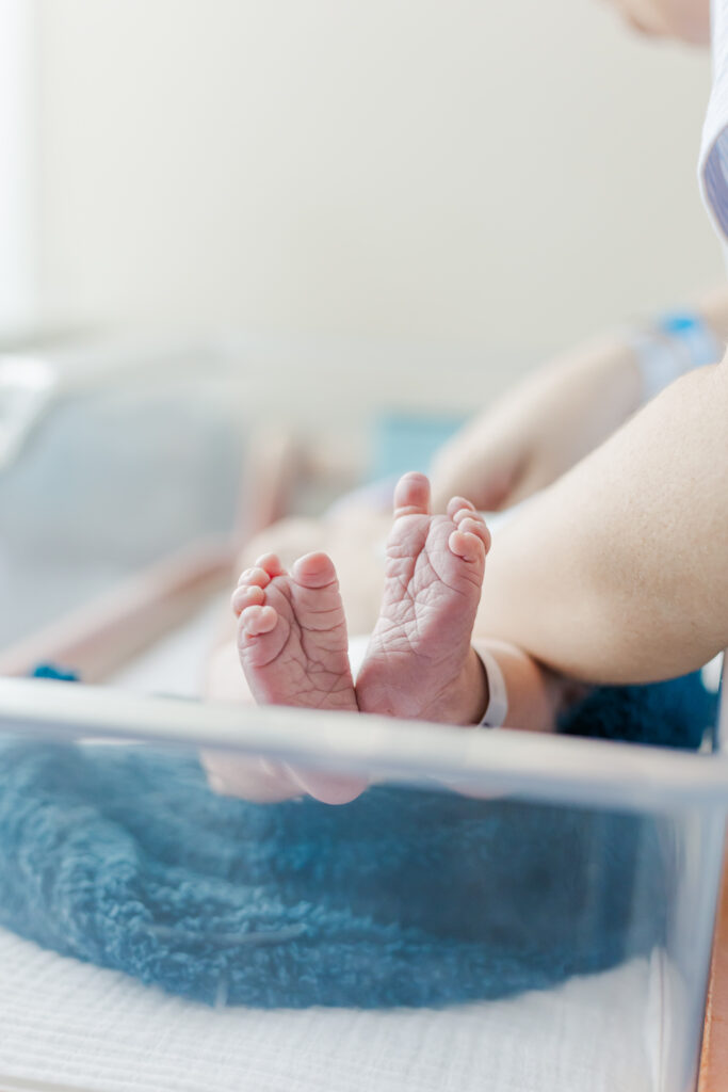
(1) For this image, determine the depth of the white hospital id bracelet at (494,691).
Solution: 51.3 centimetres
